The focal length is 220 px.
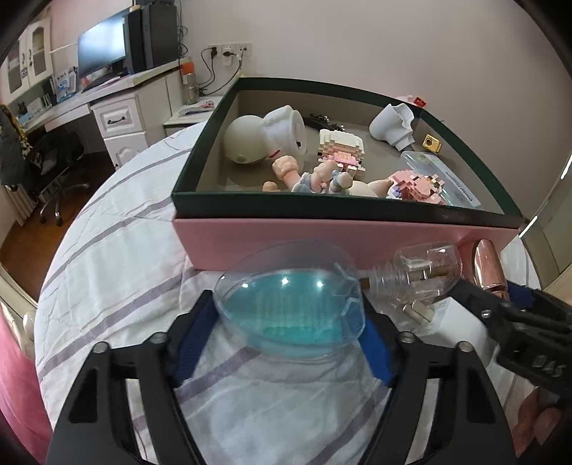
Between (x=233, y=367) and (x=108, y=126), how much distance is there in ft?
3.722

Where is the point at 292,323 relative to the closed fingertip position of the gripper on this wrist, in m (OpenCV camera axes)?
(0.006, 0.006, -0.035)

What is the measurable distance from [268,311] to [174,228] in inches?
2.33

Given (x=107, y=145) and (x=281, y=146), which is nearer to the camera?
(x=281, y=146)

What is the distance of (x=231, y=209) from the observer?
90mm

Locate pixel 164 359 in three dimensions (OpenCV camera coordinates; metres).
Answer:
(-0.042, 0.045, 0.062)

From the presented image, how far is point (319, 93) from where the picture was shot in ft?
0.793

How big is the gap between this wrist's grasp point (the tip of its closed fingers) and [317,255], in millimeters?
39

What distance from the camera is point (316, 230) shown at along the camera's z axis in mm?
99

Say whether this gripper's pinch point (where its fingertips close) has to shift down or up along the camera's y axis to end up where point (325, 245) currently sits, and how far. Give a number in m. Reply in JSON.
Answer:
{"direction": "up", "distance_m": 0.030}

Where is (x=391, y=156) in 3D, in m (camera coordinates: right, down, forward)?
(0.132, -0.094, 0.225)

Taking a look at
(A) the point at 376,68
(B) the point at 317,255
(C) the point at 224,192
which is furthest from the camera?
(A) the point at 376,68

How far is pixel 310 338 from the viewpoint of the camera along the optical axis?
3.53 inches

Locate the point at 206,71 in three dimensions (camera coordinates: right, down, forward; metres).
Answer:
(-0.428, -0.941, 0.952)

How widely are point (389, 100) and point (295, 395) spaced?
344 mm

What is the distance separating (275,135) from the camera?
0.145 metres

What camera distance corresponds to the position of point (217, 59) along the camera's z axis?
898 mm

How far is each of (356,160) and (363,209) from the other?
0.110 m

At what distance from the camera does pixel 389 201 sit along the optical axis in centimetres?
8.9

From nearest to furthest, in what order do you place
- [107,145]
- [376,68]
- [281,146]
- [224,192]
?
[224,192]
[281,146]
[107,145]
[376,68]

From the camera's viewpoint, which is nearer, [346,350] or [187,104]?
[346,350]

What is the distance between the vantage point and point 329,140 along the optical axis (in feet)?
0.579

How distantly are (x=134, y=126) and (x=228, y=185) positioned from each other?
0.919m

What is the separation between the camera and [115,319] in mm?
95

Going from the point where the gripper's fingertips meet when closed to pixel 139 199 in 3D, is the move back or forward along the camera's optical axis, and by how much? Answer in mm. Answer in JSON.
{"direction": "forward", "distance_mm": 26}

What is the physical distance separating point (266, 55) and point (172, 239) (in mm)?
1236
